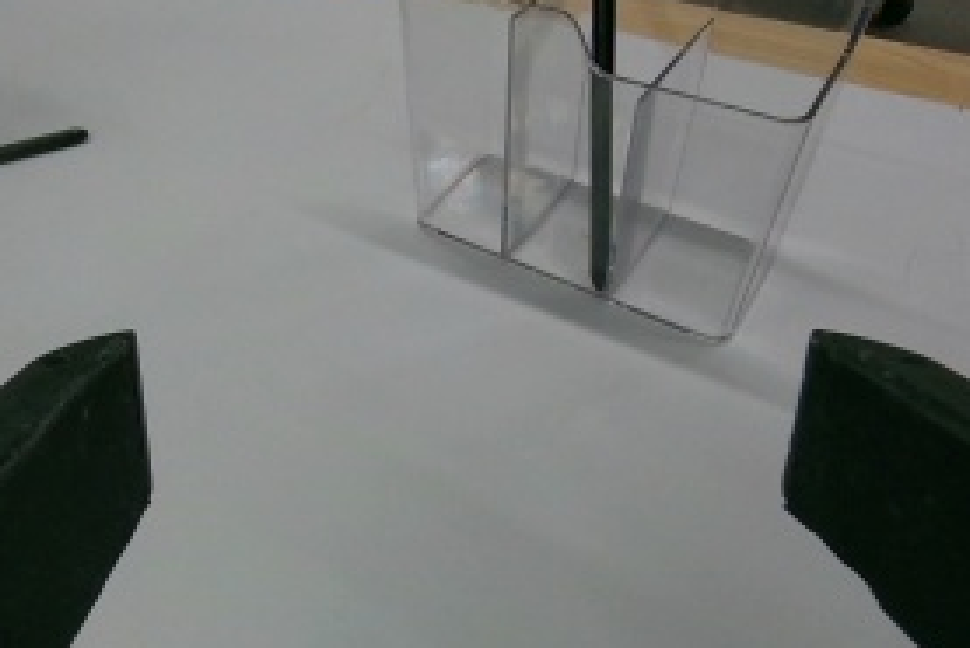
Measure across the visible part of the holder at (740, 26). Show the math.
Real size: about 12.5 cm
Edge pixels: (405, 6), (805, 166)
Apparent size = sqrt((805 - 405)^2 + (166 - 6)^2) = 431 px
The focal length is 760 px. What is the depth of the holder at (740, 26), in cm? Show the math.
Distance from the camera = focal length * real size / apparent size = 760 * 12.5 / 431 = 22.0 cm
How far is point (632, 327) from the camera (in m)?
0.26
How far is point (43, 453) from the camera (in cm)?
7.0
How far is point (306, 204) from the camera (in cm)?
32.2
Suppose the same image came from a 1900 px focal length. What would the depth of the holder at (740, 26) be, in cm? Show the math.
Distance from the camera = focal length * real size / apparent size = 1900 * 12.5 / 431 = 55.1 cm
